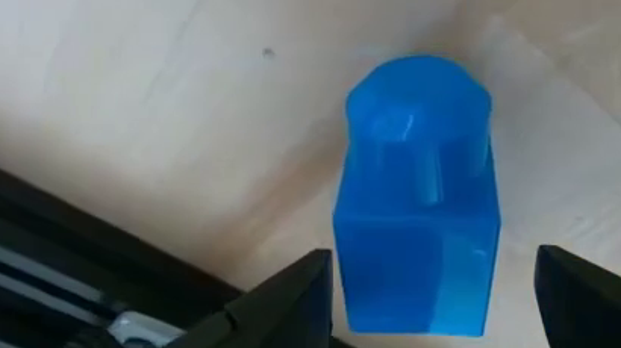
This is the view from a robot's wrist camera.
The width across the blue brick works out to 3.1 centimetres.
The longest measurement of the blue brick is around 5.9 centimetres.
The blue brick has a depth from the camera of 9.4 centimetres.
